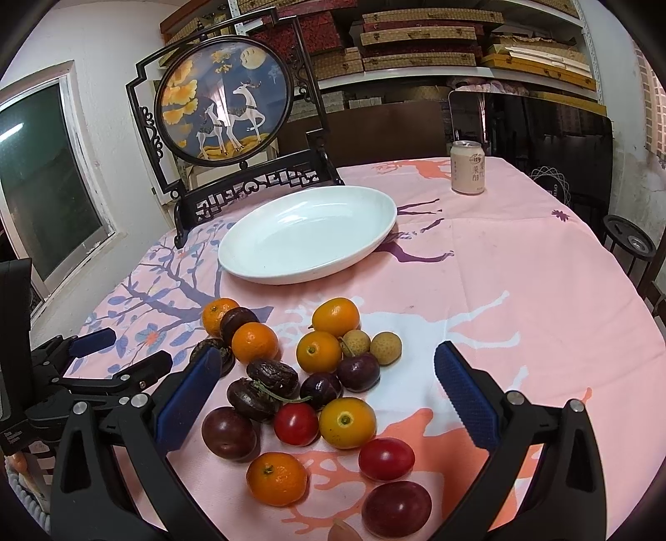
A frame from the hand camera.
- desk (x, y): column 520, row 291
